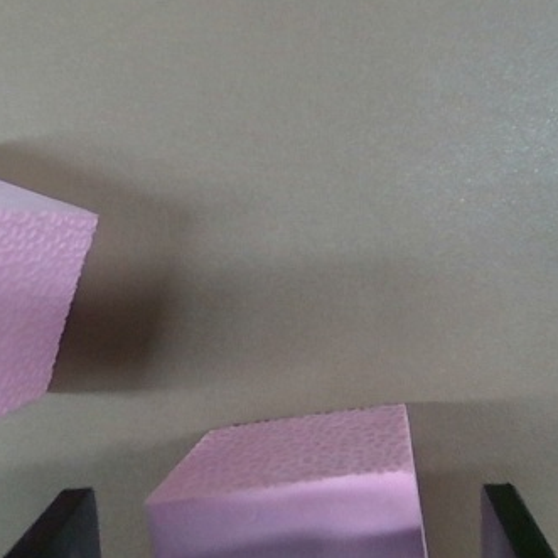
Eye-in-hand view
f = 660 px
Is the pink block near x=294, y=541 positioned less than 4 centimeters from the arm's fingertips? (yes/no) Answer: Yes.
